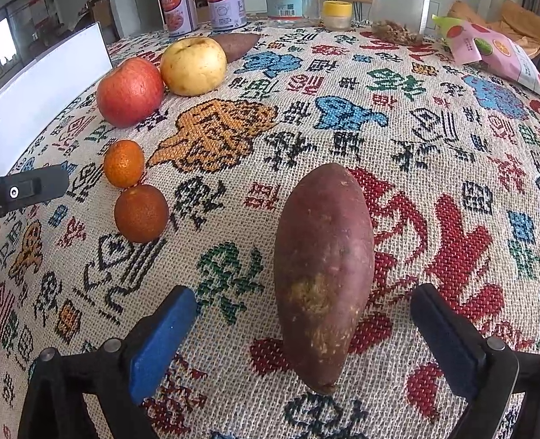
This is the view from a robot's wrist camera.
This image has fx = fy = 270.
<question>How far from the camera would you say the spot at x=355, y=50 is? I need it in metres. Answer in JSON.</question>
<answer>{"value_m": 0.275}</answer>
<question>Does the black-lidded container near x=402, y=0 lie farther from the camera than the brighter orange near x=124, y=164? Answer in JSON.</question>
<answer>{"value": true}</answer>
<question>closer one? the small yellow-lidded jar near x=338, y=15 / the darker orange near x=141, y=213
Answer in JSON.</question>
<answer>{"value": "darker orange"}</answer>
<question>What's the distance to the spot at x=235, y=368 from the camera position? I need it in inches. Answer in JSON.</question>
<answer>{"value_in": 3.9}</answer>
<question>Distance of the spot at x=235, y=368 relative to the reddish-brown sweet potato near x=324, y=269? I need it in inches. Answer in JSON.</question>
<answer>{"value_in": 2.3}</answer>
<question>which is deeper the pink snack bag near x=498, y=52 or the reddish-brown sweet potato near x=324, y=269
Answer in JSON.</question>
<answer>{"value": "pink snack bag"}</answer>
